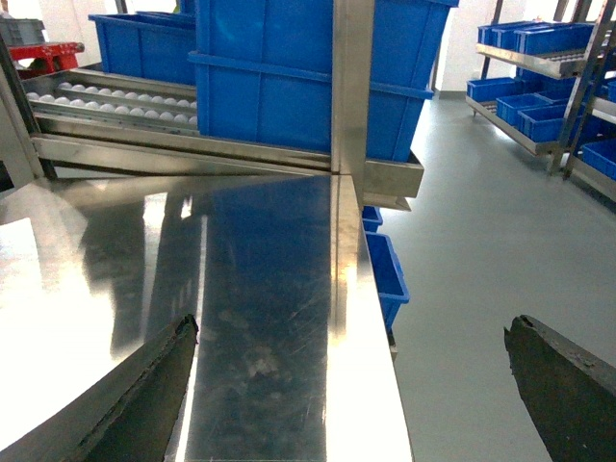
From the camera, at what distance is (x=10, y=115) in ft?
2.263

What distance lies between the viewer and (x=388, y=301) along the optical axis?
1075 millimetres

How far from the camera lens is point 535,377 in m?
0.087

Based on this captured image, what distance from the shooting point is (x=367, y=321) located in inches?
15.73

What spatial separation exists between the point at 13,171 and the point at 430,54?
2.715ft

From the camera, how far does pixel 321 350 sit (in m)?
0.364

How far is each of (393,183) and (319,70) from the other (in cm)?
27.1

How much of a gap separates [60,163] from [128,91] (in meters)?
0.443

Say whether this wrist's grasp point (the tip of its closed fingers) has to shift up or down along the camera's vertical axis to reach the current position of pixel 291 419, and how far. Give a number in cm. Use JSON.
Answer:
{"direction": "down", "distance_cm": 11.8}

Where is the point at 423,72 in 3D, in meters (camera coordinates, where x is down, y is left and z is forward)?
(-0.319, -0.208, 0.729)

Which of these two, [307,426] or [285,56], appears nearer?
[307,426]

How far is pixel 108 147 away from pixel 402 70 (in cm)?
58.4

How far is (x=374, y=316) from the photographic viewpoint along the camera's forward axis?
0.407 m

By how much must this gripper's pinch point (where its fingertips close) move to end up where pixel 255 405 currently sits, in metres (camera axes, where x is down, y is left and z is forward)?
(0.112, 0.057, 0.211)

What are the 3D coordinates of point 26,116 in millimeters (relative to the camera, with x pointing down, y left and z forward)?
(-230, 536, 711)

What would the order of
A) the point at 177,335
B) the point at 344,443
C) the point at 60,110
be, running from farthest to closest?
1. the point at 60,110
2. the point at 344,443
3. the point at 177,335

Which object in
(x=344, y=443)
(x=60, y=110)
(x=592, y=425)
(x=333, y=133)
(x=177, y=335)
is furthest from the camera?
(x=60, y=110)

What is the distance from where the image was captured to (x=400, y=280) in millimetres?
1146

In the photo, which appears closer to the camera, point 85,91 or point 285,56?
point 285,56

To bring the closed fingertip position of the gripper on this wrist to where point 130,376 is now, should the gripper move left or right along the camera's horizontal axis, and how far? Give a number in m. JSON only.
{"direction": "left", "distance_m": 0.046}

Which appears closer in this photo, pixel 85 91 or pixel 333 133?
pixel 333 133

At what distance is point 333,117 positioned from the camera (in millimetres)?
694

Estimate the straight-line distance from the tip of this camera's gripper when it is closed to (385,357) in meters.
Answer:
0.277

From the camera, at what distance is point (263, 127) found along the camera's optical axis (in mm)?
805

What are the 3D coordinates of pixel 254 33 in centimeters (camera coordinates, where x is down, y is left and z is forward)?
(-38.7, 11.3, 71.5)

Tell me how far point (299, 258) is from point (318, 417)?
23.1 cm

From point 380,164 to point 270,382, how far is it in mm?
566
